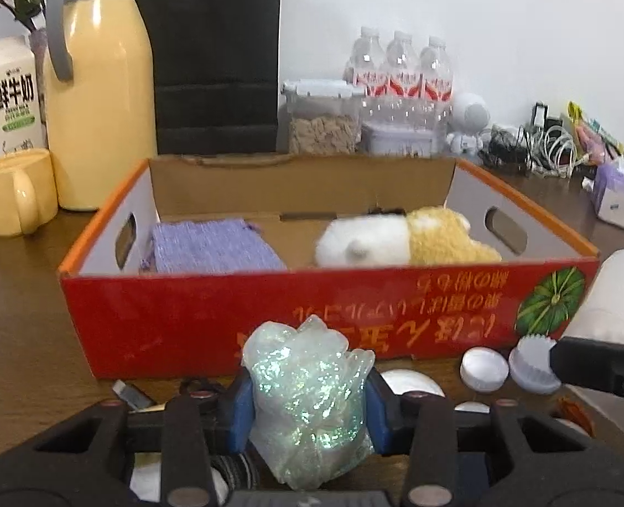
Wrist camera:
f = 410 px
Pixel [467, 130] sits 27.8in from the camera.
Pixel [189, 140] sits 22.1in from the camera.
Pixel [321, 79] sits 26.3in from the camera.
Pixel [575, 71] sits 28.8in from the camera.
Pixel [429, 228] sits 11.2in from the camera.
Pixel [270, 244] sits 14.6in from the camera.
